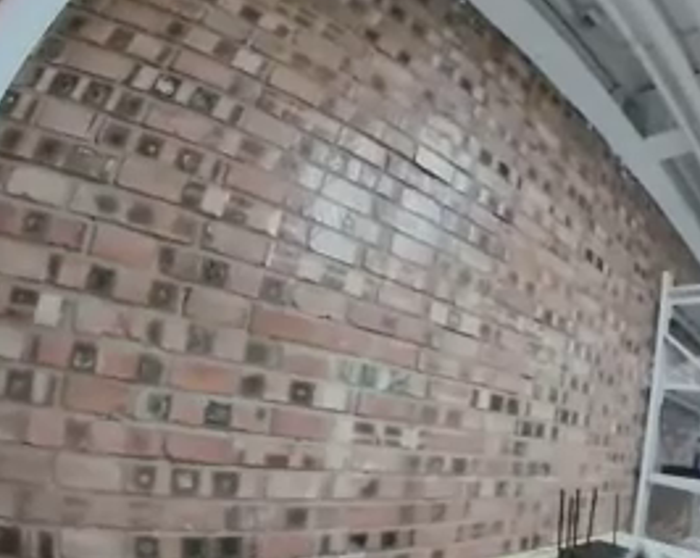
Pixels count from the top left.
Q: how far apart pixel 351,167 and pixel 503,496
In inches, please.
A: They're about 36.5 inches apart.
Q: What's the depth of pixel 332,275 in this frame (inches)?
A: Roughly 34.4 inches.
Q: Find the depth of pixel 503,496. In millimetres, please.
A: The camera is 930 millimetres from pixel 503,496.
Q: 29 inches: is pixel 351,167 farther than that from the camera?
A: yes
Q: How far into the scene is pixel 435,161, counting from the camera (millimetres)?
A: It's about 1040 millimetres away.
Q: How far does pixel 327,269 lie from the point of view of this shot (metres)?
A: About 0.871 metres from the camera.
